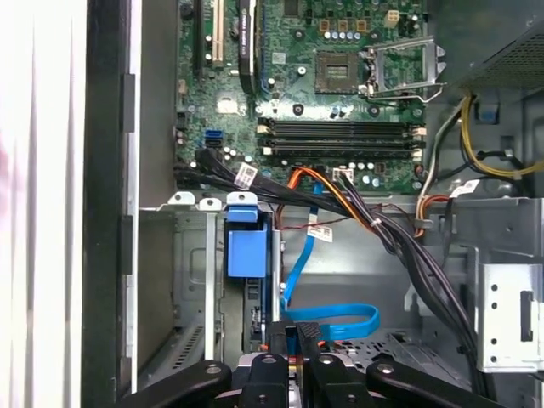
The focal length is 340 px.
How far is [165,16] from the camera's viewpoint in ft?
0.970

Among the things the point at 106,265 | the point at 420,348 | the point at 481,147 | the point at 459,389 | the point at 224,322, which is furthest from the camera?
the point at 481,147

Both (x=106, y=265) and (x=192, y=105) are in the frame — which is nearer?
(x=106, y=265)

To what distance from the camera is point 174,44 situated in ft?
1.087

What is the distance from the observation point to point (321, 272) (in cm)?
35.3

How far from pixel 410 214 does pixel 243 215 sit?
0.217 meters

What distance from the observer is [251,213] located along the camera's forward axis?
0.188 m

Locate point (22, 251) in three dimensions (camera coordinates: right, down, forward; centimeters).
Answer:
(-26.2, 4.5, 35.2)

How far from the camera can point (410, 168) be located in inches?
13.20

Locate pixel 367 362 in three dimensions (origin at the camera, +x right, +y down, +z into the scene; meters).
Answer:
(0.085, 0.134, 0.293)

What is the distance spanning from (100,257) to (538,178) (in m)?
0.383

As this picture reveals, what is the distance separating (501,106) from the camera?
346 mm

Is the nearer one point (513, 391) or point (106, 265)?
point (106, 265)

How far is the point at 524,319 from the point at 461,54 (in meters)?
0.216

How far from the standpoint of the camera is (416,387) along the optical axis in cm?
9.9

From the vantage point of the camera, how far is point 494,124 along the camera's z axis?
34.6 centimetres

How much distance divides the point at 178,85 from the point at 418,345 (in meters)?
0.352
